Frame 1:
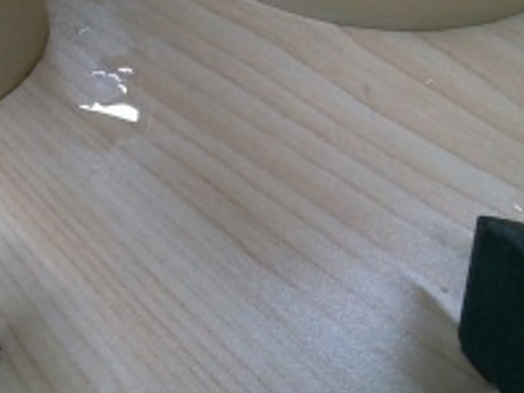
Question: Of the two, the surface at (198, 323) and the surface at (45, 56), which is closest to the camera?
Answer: The surface at (198, 323)

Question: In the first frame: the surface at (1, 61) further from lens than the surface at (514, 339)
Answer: Yep

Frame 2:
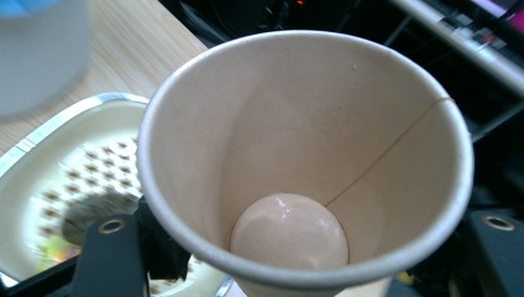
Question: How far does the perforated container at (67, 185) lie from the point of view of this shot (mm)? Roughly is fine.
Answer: About 171 millimeters

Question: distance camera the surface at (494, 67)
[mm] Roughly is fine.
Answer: About 1129 millimeters

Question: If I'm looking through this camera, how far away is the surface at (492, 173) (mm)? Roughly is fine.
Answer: About 1507 millimeters

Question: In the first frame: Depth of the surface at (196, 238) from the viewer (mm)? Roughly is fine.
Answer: About 110 millimeters

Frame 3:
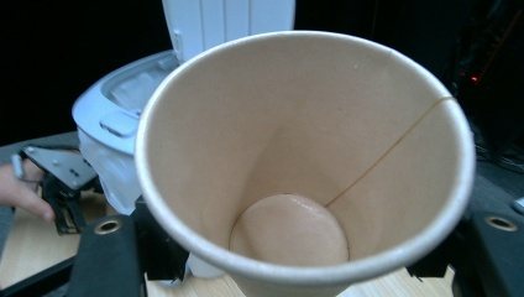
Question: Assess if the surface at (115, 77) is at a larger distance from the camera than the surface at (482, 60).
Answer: Nope

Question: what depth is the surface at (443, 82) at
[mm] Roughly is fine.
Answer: About 1579 millimeters

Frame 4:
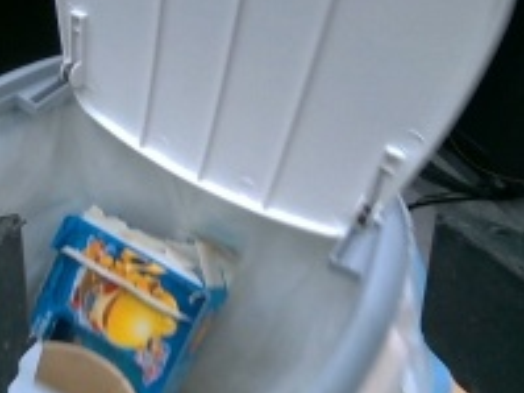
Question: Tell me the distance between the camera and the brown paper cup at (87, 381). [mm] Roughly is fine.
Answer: About 263 millimeters

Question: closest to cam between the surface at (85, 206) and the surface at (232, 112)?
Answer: The surface at (232, 112)

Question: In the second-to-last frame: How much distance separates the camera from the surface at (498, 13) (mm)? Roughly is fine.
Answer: About 1483 millimeters

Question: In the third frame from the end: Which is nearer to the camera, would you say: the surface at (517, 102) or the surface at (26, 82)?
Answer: The surface at (26, 82)

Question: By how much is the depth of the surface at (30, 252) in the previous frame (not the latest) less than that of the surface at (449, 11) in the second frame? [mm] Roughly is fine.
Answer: 986 millimeters

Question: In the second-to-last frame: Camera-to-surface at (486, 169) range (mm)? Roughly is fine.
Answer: About 1488 millimeters

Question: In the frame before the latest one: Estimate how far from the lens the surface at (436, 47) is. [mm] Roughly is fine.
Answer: About 1318 millimeters

